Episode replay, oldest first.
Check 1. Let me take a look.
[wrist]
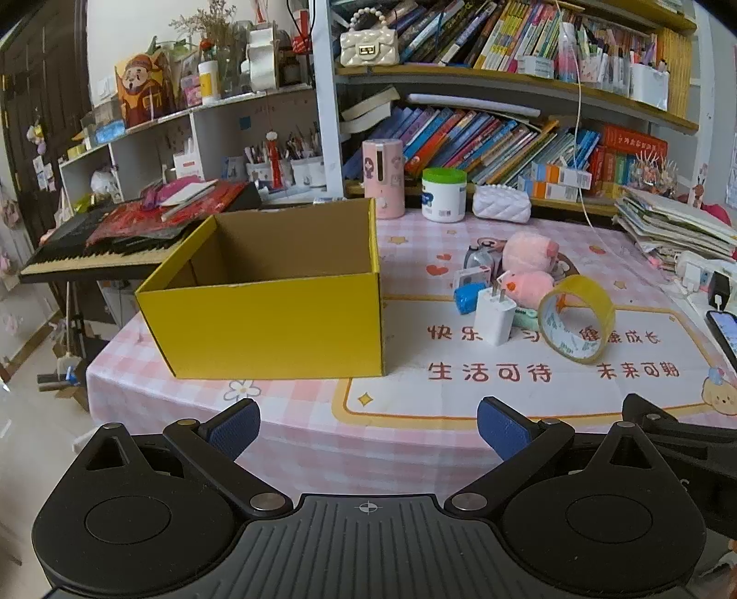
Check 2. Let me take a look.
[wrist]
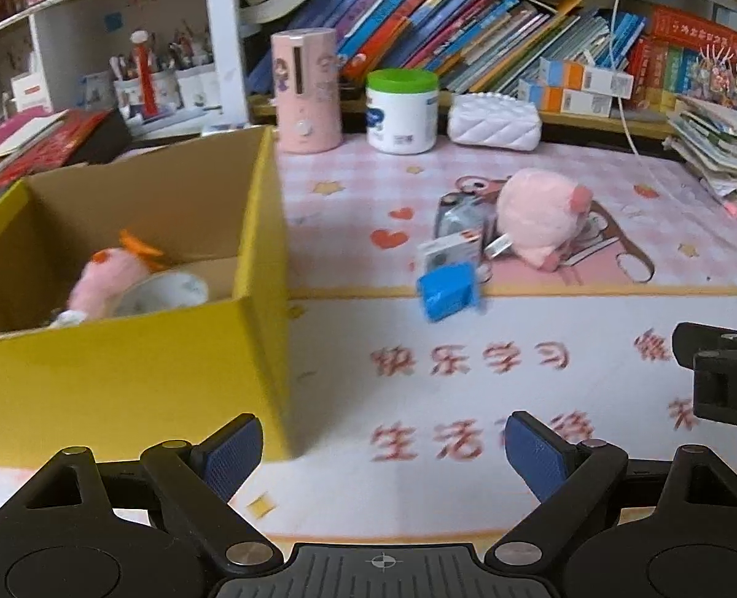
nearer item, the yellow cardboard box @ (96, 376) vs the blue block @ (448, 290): the yellow cardboard box
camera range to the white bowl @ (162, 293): 0.318 meters
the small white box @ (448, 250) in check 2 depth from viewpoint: 0.351 meters
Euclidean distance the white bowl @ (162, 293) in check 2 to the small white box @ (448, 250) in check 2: 0.220 meters
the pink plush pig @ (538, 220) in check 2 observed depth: 0.347 meters
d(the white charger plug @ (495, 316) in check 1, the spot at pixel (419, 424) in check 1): 0.144 meters
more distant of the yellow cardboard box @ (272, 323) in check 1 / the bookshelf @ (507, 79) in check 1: the bookshelf
